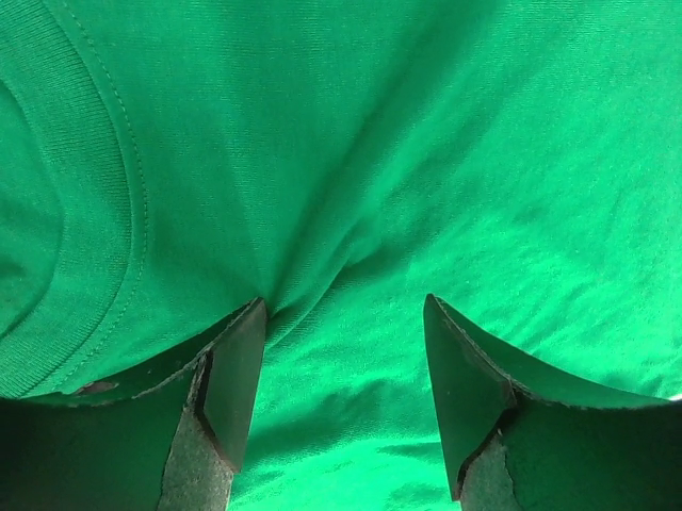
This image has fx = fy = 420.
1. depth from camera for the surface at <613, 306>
208 millimetres.
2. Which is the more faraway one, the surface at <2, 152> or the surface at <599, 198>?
The surface at <599, 198>.
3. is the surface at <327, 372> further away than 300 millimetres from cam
Nope.
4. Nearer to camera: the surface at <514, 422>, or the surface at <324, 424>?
The surface at <514, 422>.
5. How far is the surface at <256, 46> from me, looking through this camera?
113 millimetres.
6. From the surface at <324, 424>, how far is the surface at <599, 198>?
152 millimetres.
